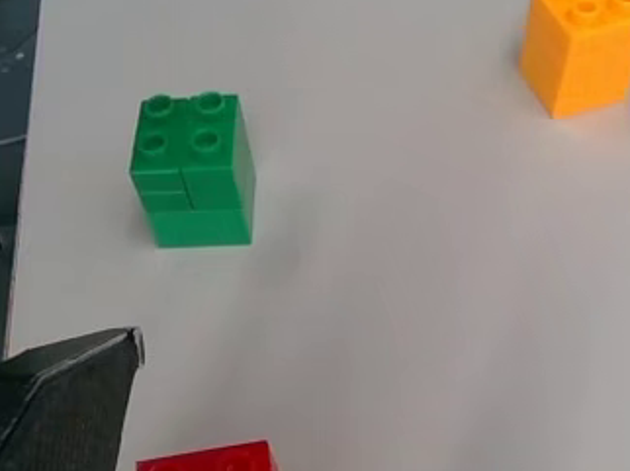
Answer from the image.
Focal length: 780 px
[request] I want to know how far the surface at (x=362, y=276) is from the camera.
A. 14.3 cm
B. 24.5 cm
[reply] B
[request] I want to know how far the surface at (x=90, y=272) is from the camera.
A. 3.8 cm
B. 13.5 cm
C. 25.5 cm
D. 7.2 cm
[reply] C
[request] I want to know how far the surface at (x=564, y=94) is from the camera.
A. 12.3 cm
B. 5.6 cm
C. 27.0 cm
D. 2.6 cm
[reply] C
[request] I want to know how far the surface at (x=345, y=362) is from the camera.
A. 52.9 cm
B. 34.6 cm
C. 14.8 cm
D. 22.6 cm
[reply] D
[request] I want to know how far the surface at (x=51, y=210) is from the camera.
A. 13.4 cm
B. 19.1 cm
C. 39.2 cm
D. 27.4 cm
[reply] D
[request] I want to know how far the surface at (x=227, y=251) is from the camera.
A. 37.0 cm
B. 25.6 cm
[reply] B
